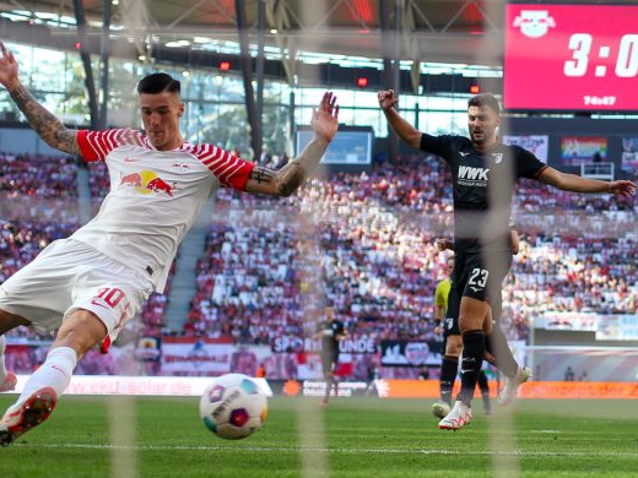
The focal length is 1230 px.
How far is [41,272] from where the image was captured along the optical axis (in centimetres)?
626

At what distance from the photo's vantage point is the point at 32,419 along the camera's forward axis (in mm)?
5214

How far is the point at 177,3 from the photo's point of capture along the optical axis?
3695 centimetres

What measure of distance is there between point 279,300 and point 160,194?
18.3 meters

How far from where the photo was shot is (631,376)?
82.4 ft

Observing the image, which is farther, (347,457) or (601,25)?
(601,25)

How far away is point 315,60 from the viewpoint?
38825 millimetres

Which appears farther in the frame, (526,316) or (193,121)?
(193,121)

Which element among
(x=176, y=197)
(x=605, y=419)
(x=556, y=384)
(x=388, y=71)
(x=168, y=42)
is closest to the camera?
(x=176, y=197)

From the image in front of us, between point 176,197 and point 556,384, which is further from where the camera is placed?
point 556,384

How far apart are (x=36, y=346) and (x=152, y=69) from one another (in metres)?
15.7

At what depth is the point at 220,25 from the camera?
1516 inches

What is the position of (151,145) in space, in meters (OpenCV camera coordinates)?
(-0.91, -0.51, 6.66)

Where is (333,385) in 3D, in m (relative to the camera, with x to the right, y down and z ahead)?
(0.27, 2.86, 23.95)

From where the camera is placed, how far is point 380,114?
42684mm

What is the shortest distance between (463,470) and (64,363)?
202 cm

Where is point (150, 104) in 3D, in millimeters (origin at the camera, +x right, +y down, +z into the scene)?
(-882, -703, 6403)

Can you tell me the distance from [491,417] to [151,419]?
3560 mm

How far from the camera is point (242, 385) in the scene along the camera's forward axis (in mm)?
6585

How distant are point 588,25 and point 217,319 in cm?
1399

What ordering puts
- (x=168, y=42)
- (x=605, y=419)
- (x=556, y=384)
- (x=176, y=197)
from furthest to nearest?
1. (x=168, y=42)
2. (x=556, y=384)
3. (x=605, y=419)
4. (x=176, y=197)

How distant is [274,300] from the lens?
24619mm

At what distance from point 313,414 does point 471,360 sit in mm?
4419
